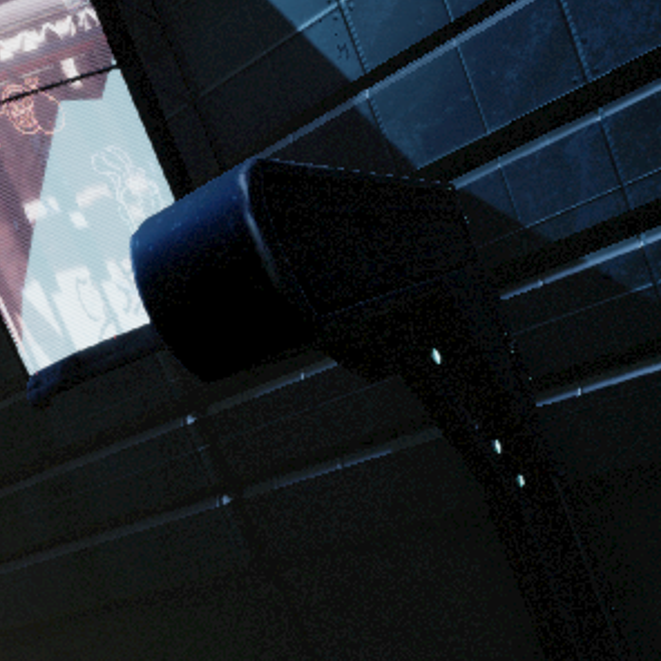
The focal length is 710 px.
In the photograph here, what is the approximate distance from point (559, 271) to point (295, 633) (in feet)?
15.1

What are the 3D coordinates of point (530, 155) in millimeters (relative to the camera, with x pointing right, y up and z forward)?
(1491, 1257, 5712)

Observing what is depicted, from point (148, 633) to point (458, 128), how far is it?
6.54 m

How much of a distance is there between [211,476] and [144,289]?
476 cm

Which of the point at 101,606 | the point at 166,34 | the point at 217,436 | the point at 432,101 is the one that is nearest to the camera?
the point at 432,101

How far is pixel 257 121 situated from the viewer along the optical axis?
6.72 meters

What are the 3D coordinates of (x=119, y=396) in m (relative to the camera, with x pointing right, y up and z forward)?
(-2.25, -0.74, 7.51)

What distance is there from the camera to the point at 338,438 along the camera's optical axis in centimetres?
663

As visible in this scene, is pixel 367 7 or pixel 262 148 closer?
pixel 367 7

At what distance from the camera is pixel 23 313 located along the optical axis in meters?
7.83

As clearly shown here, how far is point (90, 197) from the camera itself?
7.52 meters

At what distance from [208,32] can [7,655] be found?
8223mm

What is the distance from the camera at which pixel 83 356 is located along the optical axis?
605 cm

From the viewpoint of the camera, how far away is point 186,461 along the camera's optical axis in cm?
732

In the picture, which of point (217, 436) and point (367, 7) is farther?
point (217, 436)

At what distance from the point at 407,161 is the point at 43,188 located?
13.1ft

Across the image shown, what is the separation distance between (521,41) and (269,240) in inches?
150

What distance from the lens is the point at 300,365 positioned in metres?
6.91

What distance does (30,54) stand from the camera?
7.53 m

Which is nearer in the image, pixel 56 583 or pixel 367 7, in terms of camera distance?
pixel 367 7

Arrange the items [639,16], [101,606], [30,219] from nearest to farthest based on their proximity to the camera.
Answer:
[639,16], [30,219], [101,606]

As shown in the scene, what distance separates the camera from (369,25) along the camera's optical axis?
6.25m

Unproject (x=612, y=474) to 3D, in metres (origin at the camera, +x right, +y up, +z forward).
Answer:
(2.31, -1.21, 5.82)
